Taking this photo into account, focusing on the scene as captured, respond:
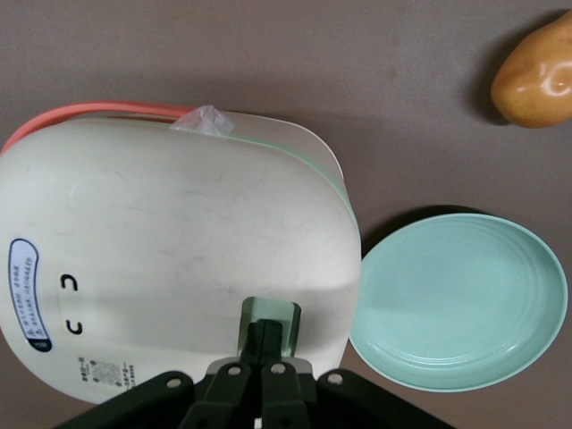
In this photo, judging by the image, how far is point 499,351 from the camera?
34.4 centimetres

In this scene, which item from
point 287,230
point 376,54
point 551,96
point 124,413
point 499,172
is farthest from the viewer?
point 499,172

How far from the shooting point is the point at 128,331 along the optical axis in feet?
0.521

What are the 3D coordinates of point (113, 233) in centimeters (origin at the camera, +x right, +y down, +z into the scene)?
(-7.4, 0.8, 14.3)

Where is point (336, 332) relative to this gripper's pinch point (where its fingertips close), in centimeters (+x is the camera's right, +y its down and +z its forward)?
(3.1, 0.1, 0.3)

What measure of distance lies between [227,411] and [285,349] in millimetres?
73

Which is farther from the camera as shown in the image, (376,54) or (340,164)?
(340,164)

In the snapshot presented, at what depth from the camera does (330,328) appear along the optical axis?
0.155 m

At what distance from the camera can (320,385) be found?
104 mm

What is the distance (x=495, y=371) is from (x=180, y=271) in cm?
34.9

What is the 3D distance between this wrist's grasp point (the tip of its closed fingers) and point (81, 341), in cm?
9.2

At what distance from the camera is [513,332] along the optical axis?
337mm

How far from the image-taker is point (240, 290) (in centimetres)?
14.5

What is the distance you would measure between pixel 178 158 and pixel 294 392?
9.8 cm

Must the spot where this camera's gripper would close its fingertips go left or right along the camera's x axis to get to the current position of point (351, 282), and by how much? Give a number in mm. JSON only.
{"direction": "right", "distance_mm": 37}

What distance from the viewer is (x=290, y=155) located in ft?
0.509

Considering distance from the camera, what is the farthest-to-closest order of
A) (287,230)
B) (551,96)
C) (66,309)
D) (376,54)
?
(376,54) > (551,96) > (66,309) > (287,230)

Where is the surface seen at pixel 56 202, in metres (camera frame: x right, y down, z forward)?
(-0.097, -0.005, 0.143)

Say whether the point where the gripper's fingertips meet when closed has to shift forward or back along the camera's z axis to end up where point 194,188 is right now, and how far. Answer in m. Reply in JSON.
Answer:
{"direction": "back", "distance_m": 0.018}

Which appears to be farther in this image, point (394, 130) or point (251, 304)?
point (394, 130)

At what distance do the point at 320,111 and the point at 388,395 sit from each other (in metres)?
0.245

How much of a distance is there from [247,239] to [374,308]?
251 millimetres

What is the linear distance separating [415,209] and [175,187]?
0.241 m

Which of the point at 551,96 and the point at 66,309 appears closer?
the point at 66,309

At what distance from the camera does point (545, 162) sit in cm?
29.0

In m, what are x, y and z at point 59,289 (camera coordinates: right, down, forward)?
(-0.105, 0.034, 0.155)

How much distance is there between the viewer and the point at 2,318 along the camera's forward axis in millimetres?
171
